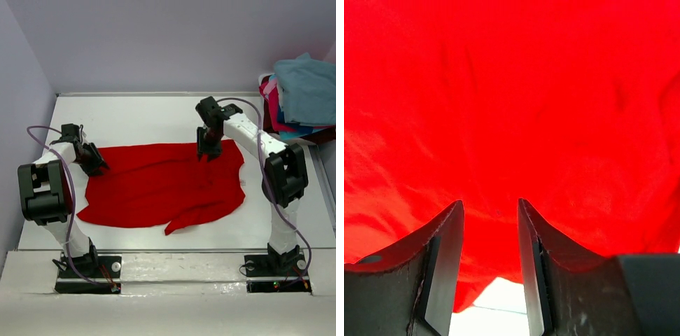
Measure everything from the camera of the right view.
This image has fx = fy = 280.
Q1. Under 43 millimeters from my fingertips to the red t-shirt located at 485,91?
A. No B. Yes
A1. A

